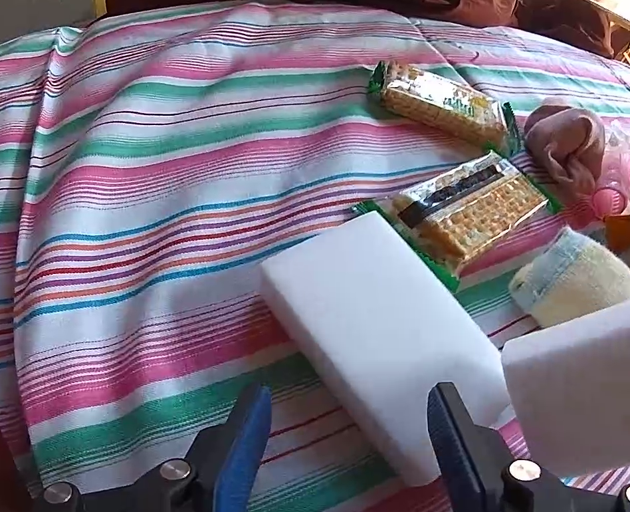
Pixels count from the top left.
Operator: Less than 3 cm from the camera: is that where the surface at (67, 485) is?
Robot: No
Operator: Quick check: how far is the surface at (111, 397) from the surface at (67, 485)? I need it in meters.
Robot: Close to 0.065 m.
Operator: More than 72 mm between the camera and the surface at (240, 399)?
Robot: Yes
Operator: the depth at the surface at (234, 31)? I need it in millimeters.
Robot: Roughly 277 mm.
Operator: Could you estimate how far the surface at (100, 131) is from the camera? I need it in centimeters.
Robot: It's about 18.8 cm away.
